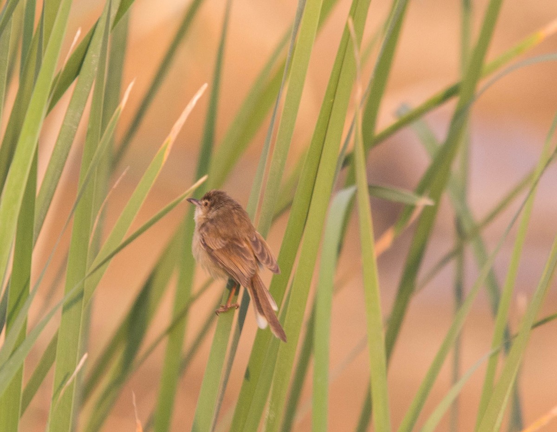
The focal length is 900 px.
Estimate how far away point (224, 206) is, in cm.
58.8
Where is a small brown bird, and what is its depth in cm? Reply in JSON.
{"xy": [234, 253], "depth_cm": 54.1}
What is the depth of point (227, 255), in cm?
54.2
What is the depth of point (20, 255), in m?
0.41
